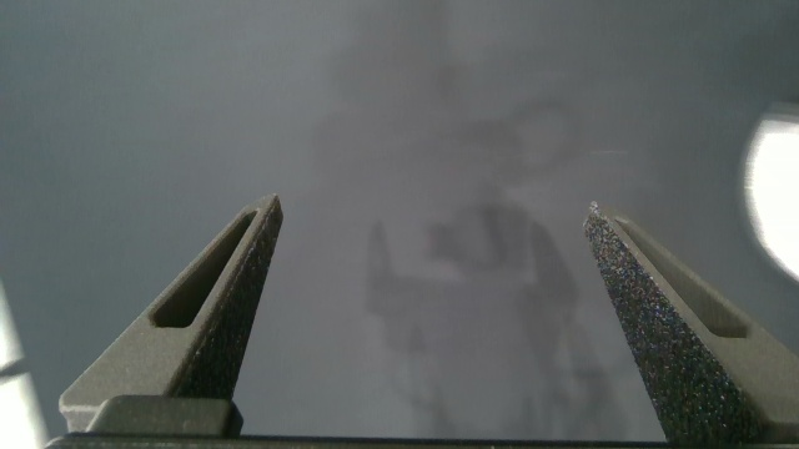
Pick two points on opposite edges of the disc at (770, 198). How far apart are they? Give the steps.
Actual span ≈ 8.5 cm
Edge pixels: (770, 106), (770, 258)
Apparent span = 258 - 106 = 152 px
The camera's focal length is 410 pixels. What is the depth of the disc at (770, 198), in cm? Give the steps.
Depth = focal length * actual span / apparent span = 410 * 8.5 / 152 = 22.9 cm
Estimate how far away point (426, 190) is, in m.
0.260
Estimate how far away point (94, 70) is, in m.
0.296
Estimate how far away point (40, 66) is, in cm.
30.4
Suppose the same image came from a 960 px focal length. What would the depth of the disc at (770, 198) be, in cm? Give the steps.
Depth = focal length * actual span / apparent span = 960 * 8.5 / 152 = 53.7 cm
